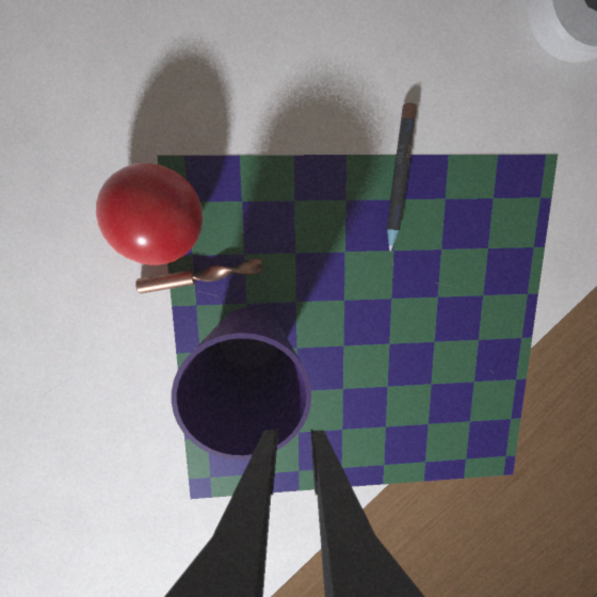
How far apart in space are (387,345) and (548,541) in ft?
5.15

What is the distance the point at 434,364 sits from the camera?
33.2 cm

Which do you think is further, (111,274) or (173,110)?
(111,274)

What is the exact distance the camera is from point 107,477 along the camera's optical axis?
331 mm

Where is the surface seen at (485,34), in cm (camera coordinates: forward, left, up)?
(27.4, -13.8, 19.5)

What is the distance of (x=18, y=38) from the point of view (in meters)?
0.25

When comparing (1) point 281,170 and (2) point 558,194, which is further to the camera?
(2) point 558,194

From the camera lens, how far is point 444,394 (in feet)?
1.12

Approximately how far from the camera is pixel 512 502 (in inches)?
51.04

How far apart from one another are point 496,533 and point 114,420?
151.3 cm

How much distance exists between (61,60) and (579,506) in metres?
1.83

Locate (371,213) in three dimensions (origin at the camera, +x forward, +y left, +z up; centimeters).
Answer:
(29.7, -5.8, 6.8)

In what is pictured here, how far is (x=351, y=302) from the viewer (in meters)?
0.31

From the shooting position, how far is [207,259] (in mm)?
294

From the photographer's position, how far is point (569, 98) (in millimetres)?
290

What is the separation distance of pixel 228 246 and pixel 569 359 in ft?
4.28
